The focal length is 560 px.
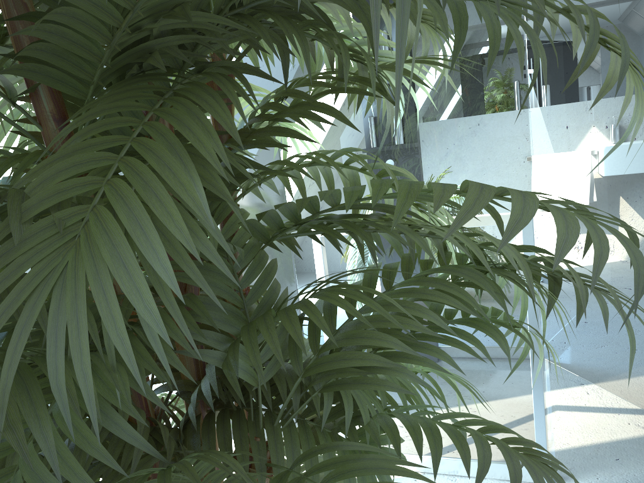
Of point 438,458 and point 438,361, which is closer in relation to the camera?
point 438,458

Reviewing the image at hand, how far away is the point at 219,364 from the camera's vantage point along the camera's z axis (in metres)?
0.51

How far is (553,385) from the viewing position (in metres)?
2.35

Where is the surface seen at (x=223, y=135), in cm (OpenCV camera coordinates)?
(-11, -12, 62)

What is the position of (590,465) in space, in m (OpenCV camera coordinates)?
(0.86, 0.72, 1.78)

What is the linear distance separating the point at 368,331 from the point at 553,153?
2.09m

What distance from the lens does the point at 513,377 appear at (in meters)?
1.69

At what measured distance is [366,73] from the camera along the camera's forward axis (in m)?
0.60

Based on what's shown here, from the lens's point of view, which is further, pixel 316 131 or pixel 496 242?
pixel 316 131

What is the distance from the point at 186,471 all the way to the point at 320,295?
17 centimetres

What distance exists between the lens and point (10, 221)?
1.04 ft

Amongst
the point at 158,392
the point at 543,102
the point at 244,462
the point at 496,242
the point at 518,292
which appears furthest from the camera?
the point at 543,102

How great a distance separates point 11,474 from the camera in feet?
1.29

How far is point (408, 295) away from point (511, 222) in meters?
0.24

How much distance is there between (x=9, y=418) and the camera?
30 centimetres

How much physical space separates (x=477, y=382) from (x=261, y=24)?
1.49 m

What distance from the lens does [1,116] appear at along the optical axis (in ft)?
1.52

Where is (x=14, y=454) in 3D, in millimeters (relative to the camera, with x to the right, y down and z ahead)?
(-275, 190, 498)

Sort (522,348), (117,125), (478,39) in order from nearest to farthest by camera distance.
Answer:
(117,125) < (478,39) < (522,348)

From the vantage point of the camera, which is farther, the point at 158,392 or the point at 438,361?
the point at 438,361

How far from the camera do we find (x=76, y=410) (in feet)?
1.07

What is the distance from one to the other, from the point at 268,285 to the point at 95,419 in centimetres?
31

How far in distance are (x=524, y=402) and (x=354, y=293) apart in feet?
4.71
